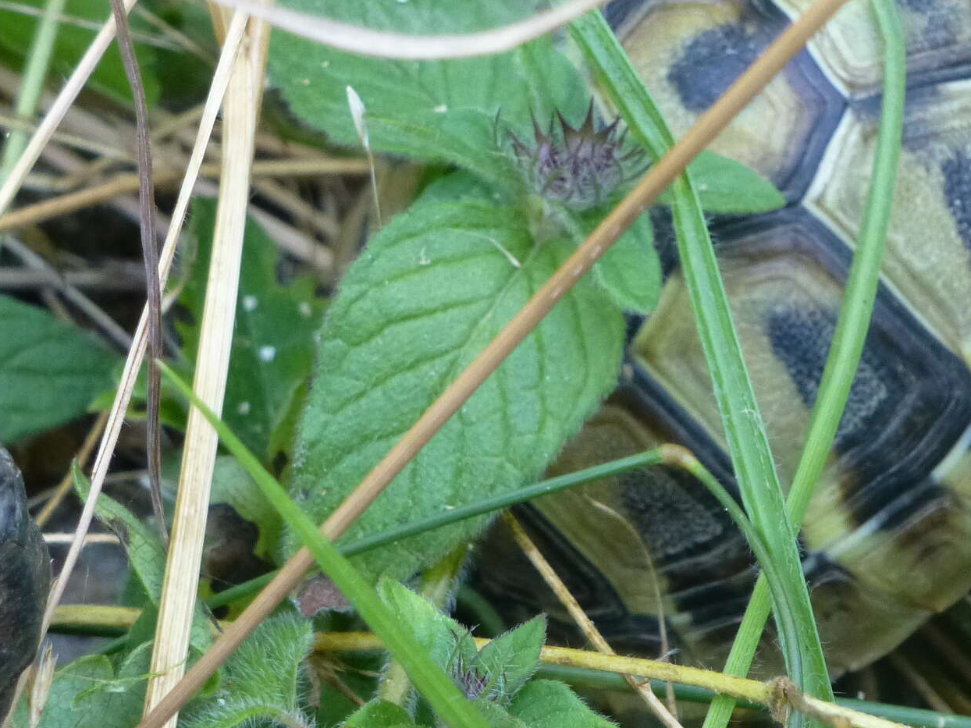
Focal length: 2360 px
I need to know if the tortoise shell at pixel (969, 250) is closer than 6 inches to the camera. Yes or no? no
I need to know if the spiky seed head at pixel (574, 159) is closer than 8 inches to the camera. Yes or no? no
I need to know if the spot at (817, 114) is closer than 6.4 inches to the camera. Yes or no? no
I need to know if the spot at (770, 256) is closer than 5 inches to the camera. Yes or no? no
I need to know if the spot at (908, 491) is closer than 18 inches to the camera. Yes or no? yes
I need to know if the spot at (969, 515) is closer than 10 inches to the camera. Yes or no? no
